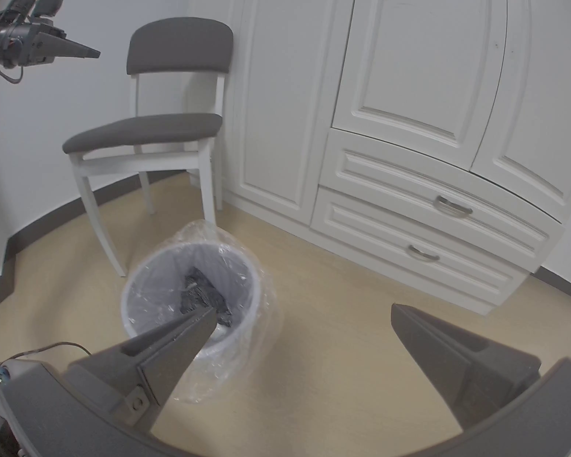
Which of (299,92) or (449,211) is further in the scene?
(299,92)

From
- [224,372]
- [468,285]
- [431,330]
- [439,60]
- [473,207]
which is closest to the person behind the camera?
[431,330]

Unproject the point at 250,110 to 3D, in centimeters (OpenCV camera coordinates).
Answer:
(-13.3, -41.9, 60.8)

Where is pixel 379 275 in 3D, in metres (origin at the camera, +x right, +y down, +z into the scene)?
(0.348, 0.177, 0.651)

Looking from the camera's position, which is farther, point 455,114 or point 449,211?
point 449,211

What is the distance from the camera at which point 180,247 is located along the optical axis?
1.158 feet

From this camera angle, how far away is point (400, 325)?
0.083 metres

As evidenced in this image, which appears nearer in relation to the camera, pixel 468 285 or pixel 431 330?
pixel 431 330

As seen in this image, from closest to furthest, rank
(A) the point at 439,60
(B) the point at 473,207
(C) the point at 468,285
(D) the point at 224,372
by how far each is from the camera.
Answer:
(D) the point at 224,372
(A) the point at 439,60
(B) the point at 473,207
(C) the point at 468,285

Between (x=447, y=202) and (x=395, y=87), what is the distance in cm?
32.7

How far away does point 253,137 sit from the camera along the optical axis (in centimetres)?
65.9

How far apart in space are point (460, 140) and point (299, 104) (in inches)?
18.13

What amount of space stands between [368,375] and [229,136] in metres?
0.919

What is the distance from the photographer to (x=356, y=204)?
0.568 meters

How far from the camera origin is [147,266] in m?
0.303

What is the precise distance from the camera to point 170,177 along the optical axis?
3.675ft

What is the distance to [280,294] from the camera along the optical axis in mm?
572

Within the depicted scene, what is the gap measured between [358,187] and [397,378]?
1.760 ft

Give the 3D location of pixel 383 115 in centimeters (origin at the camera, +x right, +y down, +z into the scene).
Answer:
(25.0, -29.1, 40.3)

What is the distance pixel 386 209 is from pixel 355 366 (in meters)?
0.439

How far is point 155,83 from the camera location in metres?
0.758

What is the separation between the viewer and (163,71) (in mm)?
476

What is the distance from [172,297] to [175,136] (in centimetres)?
31.5
